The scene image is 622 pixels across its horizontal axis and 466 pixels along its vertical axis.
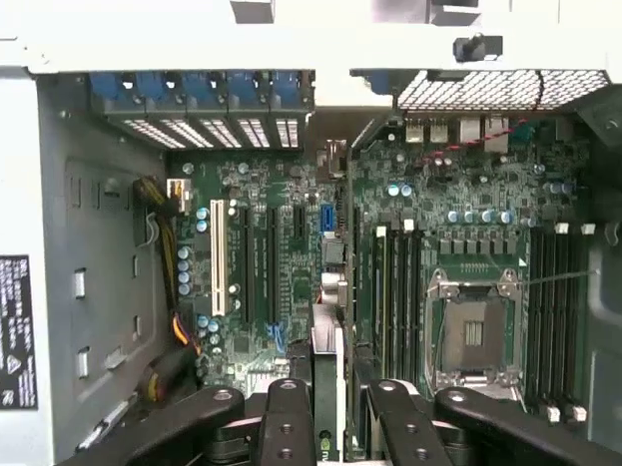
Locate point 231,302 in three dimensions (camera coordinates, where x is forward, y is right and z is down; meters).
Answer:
(0.305, -0.062, 0.054)

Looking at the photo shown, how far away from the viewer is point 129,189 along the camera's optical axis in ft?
0.793

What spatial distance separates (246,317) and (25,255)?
0.164 metres

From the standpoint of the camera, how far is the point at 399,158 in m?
0.295

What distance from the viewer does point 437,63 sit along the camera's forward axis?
157 millimetres

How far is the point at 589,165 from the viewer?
0.310m

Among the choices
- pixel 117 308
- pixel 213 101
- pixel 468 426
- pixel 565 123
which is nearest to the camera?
pixel 468 426

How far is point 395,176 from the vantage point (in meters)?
0.308

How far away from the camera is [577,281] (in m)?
0.312

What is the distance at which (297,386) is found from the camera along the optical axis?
108mm

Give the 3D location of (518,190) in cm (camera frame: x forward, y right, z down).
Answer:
(31.0, 16.4, -3.4)

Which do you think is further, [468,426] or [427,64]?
[427,64]

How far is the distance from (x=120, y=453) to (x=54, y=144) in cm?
15.4

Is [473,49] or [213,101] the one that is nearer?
[473,49]

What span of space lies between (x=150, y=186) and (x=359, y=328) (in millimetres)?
185

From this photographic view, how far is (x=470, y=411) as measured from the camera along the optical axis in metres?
0.093

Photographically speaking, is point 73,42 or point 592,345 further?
point 592,345

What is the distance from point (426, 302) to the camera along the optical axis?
310 millimetres

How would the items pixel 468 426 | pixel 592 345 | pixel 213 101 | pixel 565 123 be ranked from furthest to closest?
pixel 592 345
pixel 565 123
pixel 213 101
pixel 468 426

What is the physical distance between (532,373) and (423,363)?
0.088 metres

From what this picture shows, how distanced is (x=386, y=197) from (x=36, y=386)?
0.810 feet

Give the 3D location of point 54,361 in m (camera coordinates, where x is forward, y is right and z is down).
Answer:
(0.176, -0.118, 0.059)

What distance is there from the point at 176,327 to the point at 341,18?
10.75 inches
